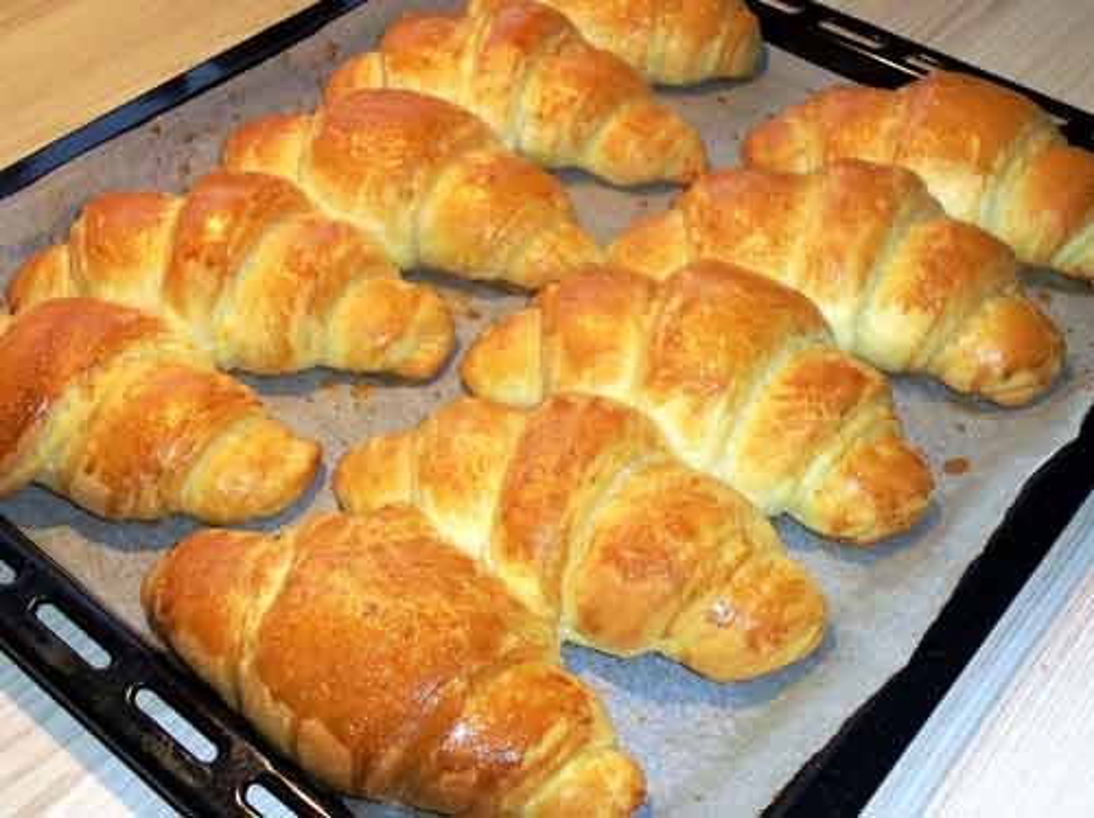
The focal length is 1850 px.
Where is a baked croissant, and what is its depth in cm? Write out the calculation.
Pixel: (598, 532)
Edge pixels: (370, 440), (821, 633)
Size in pixels = √((821 − 370)² + (633 − 440)²) = 491 px
Physical size ≈ 13.5 cm
Distance = focal length × physical size / size in pixels = 1850 × 13.5 / 491 = 50.9 cm
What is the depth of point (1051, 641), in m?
0.54
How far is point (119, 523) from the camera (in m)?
0.56
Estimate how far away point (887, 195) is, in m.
0.58
